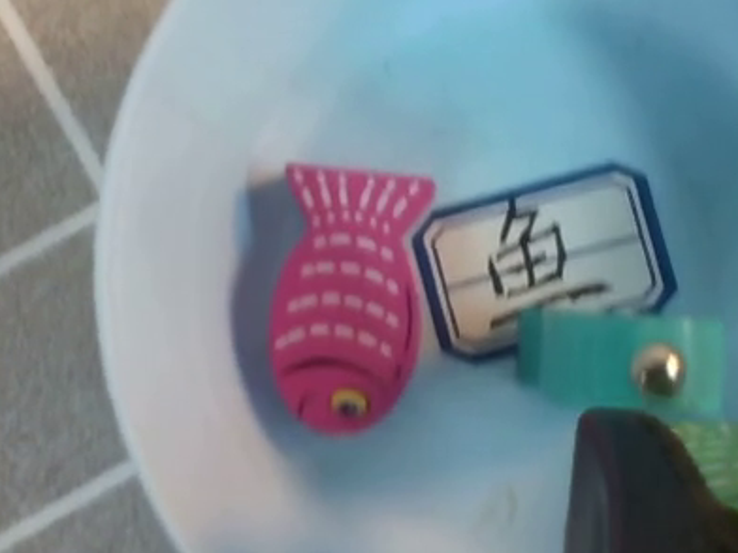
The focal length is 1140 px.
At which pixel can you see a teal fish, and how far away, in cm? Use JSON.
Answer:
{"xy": [622, 358], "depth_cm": 15.9}

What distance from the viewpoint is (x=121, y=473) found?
183 millimetres

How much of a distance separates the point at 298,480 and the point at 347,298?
0.096 feet

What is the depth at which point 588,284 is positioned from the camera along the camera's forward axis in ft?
0.589

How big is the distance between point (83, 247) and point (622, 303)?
0.086 meters

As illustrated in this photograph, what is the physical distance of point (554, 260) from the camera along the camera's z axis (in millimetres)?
180

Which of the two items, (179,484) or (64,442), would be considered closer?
(179,484)

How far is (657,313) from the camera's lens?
17.9cm

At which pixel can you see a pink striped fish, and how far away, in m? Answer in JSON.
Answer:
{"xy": [345, 301], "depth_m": 0.168}

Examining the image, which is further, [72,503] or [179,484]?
[72,503]

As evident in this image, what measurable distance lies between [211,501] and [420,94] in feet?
0.241

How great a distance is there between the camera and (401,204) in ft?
0.563

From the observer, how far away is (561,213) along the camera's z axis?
0.180 m

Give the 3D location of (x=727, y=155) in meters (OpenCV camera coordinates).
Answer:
(0.055, -0.019, 0.178)

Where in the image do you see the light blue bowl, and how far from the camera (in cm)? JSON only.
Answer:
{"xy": [174, 420], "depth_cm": 14.6}

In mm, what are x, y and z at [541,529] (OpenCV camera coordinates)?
(26, 39, 177)

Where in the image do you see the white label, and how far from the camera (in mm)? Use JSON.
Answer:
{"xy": [546, 262], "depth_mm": 180}

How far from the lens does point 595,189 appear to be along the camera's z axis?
180 millimetres

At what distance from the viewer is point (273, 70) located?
0.168 meters
